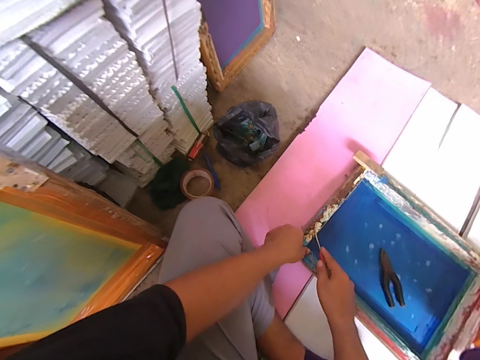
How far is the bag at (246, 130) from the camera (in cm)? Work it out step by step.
Edges: (246, 101), (246, 167)
True span across the line of sight ~ 19.9 cm
Span in the image = 167 - 101 = 66 px
Focal length ~ 220 px
Depth = focal length * true span / span in the image = 220 * 19.9 / 66 = 66.3 cm
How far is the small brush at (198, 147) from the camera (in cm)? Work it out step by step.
Edges: (207, 131), (188, 159)
True span across the line of sight ~ 11.2 cm
Span in the image = sqrt((207 - 188)**2 + (159 - 131)**2) = 34 px
Depth = focal length * true span / span in the image = 220 * 11.2 / 34 = 72.5 cm
